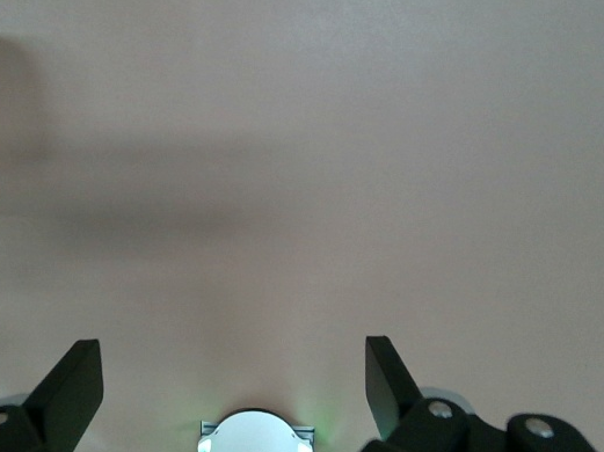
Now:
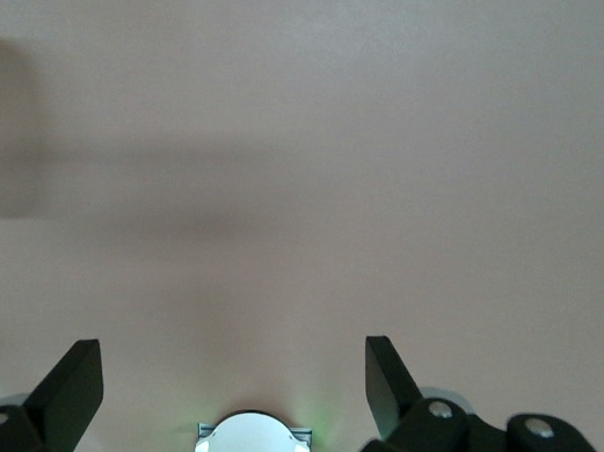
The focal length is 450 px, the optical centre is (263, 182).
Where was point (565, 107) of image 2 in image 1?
[571, 105]
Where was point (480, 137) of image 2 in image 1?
[485, 135]
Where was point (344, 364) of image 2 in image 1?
[348, 363]
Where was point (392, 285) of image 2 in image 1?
[396, 284]
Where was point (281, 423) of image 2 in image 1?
[283, 421]
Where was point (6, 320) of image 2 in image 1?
[9, 317]
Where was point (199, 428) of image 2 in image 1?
[202, 426]
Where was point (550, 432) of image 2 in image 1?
on the gripper
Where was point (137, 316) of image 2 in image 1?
[140, 314]
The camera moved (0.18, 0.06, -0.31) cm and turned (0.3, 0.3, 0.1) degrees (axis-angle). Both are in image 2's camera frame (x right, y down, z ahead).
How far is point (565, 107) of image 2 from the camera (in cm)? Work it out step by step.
Match in image 1: (571, 105)
Lens distortion: small
Without the rotation = (571, 105) rotated by (-0.3, -0.3, -0.1) degrees = (567, 107)
Disparity in x = 567 - 565 = 2 px, too small to triangulate
Depth ≈ 59.8 cm
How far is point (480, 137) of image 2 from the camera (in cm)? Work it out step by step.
Match in image 1: (485, 135)
Lens distortion: small
Without the rotation = (485, 135) rotated by (-0.3, -0.3, -0.1) degrees = (482, 137)
Disparity in x = 482 - 480 = 2 px, too small to triangulate
Depth ≈ 61.3 cm
